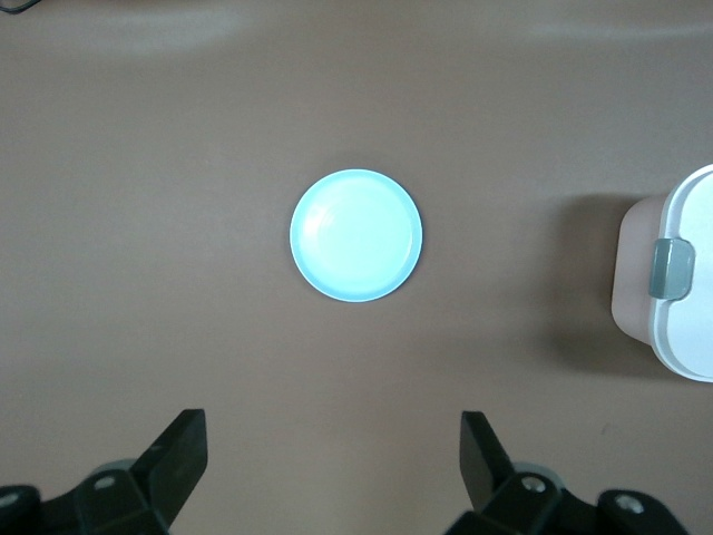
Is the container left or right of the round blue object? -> Right
How much distance lies between the surface at (142, 75) and the light blue plate seen at (357, 234), point to point? -> approx. 39.2 cm
Which is at less depth: the light blue plate seen at (357, 234) or the box seen at (691, 333)? -> the box
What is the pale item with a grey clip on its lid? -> Container
What depth would a depth sensor at the camera report for the surface at (95, 217)? -> approx. 64.0 cm
Camera-to-surface at (252, 449) range? -> approx. 65.0 cm
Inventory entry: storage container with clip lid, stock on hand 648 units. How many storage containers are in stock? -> There are 648 units in stock.
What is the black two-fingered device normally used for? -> Gripping objects
